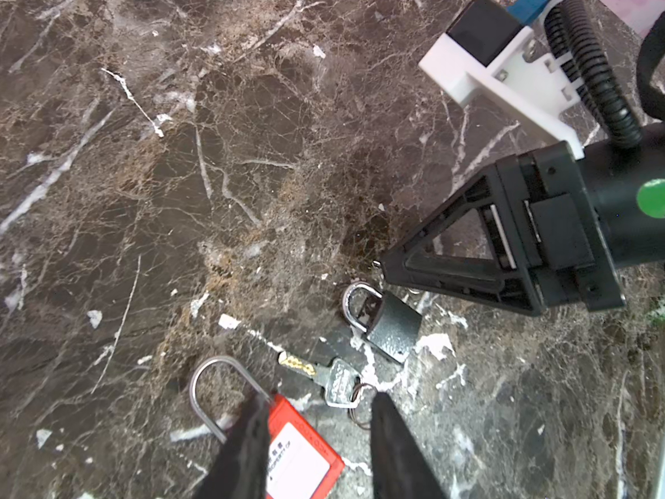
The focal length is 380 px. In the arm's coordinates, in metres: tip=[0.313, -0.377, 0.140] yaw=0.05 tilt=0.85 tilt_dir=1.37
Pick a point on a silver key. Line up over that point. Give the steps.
Silver key: at (335, 379)
Where the gripper would land: (251, 377)
Gap right in the picture: about 0.048 m
Gap up in the picture: about -0.002 m
Picture right, in the arm's axes = (cos(yaw), sin(yaw)) = (cos(0.05), sin(0.05)) = (0.999, 0.050)
Picture up, in the arm's axes = (-sin(yaw), cos(yaw)) = (-0.050, 0.999)
Move = gap right * picture right + gap up * picture up = 0.048 * (0.999, 0.050) + (-0.002) * (-0.050, 0.999) = (0.048, 0.000) m
Target = tip + move = (0.313, -0.377) + (0.048, 0.000) = (0.361, -0.377) m
Length of the move = sqrt(0.048^2 + 0.000^2) = 0.048 m
Lined up before the move (within 0.02 m)? 0.048 >= 0.02, so no
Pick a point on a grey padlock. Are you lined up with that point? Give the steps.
Grey padlock: at (389, 325)
Where the gripper would land: (251, 377)
Gap right in the picture: about 0.080 m
Gap up in the picture: about 0.025 m
Picture right, in the arm's axes = (cos(yaw), sin(yaw)) = (cos(0.05), sin(0.05)) = (0.999, 0.050)
Picture up, in the arm's axes = (-sin(yaw), cos(yaw)) = (-0.050, 0.999)
Move = gap right * picture right + gap up * picture up = 0.080 * (0.999, 0.050) + 0.025 * (-0.050, 0.999) = (0.079, 0.029) m
Target = tip + move = (0.313, -0.377) + (0.079, 0.029) = (0.392, -0.348) m
Length of the move = sqrt(0.079^2 + 0.029^2) = 0.084 m
Lined up (within 0.02 m)? 0.084 >= 0.02, so no
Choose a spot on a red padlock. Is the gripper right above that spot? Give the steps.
Red padlock: at (301, 468)
Where the gripper would land: (251, 377)
Gap right in the picture: about 0.024 m
Gap up in the picture: about -0.038 m
Picture right, in the arm's axes = (cos(yaw), sin(yaw)) = (cos(0.05), sin(0.05)) = (0.999, 0.050)
Picture up, in the arm's axes = (-sin(yaw), cos(yaw)) = (-0.050, 0.999)
Move = gap right * picture right + gap up * picture up = 0.024 * (0.999, 0.050) + (-0.038) * (-0.050, 0.999) = (0.026, -0.037) m
Target = tip + move = (0.313, -0.377) + (0.026, -0.037) = (0.339, -0.414) m
Length of the move = sqrt(0.026^2 + (-0.037)^2) = 0.045 m
Lined up (within 0.02 m)? 0.045 >= 0.02, so no
